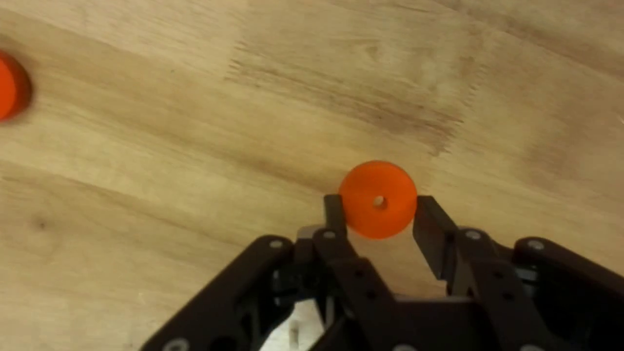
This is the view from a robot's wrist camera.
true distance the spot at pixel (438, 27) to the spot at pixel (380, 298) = 0.161 m.
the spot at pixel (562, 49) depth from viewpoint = 0.201 m.
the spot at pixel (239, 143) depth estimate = 0.200 m.
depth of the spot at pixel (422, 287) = 0.237 m.
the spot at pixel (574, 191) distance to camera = 0.228 m.
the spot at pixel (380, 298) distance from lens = 0.087 m.
